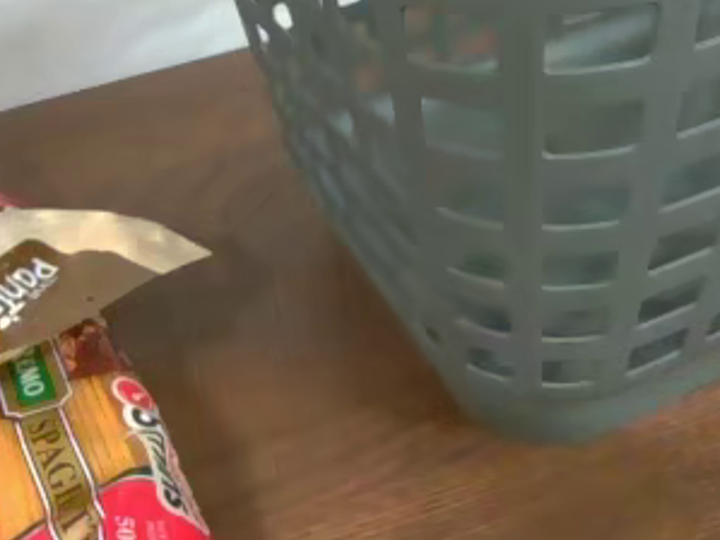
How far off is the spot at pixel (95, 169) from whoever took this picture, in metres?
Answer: 0.489
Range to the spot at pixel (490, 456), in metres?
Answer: 0.288
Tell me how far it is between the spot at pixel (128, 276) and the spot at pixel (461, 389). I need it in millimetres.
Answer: 136
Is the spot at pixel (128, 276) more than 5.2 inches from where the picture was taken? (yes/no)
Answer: Yes.
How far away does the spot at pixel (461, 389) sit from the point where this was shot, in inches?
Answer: 11.5
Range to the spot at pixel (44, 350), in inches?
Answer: 11.7
